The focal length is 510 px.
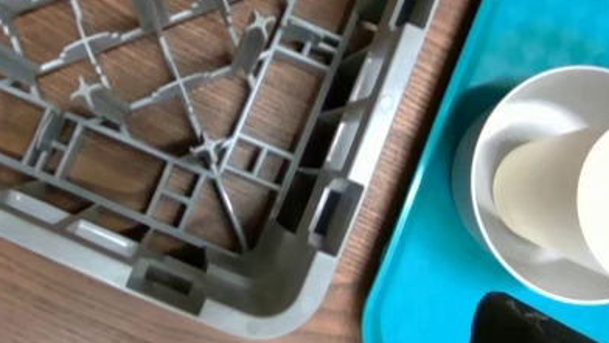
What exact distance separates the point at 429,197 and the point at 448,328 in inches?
2.99

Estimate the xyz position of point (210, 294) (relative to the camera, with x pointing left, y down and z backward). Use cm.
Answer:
(3.6, 4.6, -19.2)

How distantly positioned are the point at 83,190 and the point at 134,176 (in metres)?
0.03

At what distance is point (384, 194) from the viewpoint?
307 mm

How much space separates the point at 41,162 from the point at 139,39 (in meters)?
0.09

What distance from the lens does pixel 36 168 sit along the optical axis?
25.0 cm

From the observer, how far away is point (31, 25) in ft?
0.86

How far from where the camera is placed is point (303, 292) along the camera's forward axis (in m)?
0.19

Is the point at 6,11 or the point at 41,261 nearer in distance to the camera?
the point at 6,11

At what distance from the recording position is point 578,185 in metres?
0.23

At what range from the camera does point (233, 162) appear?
28.2 centimetres

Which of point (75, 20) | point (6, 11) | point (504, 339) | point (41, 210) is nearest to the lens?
point (504, 339)

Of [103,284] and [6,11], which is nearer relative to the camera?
[6,11]

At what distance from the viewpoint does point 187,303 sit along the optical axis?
0.618 feet

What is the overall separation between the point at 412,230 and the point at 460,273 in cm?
3.8

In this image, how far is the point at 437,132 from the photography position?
0.981 ft

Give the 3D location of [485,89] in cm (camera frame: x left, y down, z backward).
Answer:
(-10.7, -5.0, -31.6)

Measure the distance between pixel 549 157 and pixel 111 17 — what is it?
24.0 cm

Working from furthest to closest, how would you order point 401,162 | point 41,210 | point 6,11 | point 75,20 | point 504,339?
1. point 401,162
2. point 75,20
3. point 6,11
4. point 41,210
5. point 504,339

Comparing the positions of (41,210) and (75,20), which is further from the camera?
(75,20)

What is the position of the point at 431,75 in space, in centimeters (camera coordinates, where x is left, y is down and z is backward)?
(-7.5, -5.8, -31.2)

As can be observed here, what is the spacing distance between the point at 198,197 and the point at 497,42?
7.94 inches

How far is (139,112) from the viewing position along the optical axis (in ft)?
0.90
